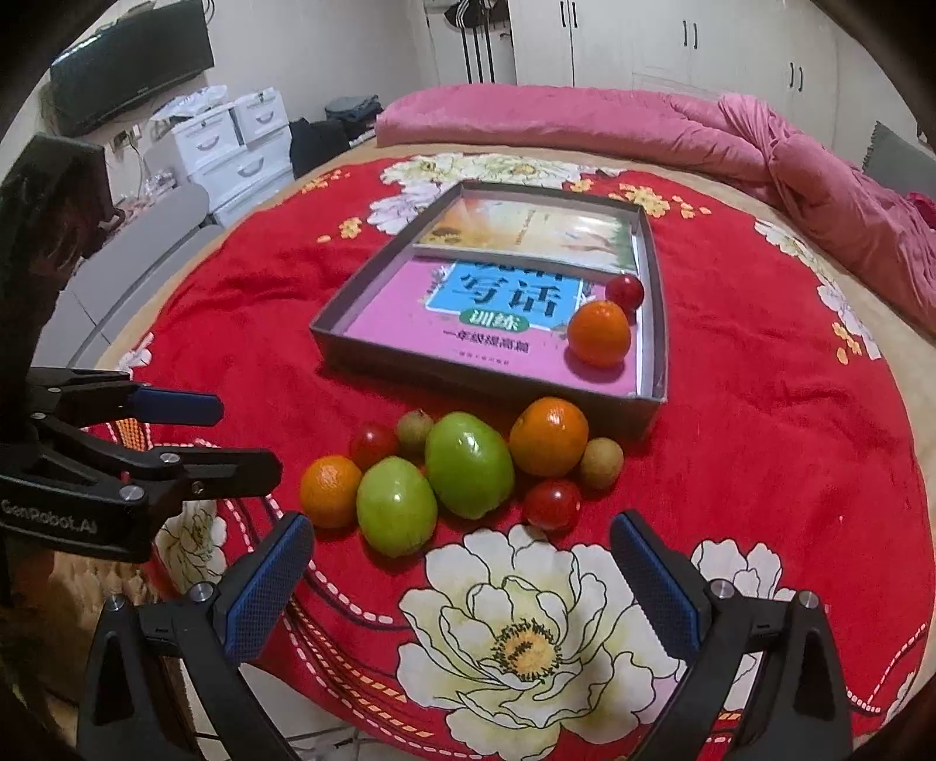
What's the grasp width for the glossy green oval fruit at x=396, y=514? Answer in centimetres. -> Maybe 4 cm.
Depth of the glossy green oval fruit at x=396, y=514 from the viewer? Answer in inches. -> Maybe 6 in.
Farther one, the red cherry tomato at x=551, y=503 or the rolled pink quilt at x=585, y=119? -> the rolled pink quilt
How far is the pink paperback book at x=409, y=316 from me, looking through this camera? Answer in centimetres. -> It's 27 cm away.
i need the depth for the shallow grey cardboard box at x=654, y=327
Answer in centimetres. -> Estimated at 22 cm.
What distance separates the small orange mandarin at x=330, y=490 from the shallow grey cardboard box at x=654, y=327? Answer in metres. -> Somewhere around 0.23 m.
